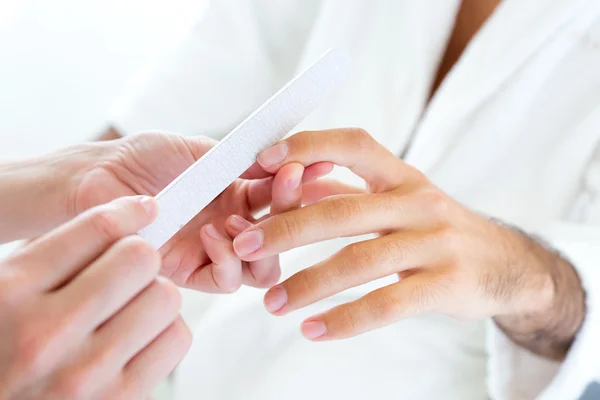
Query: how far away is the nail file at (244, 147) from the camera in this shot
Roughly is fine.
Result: The depth is 45 cm.
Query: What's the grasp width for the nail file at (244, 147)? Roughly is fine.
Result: Just about 2 cm.
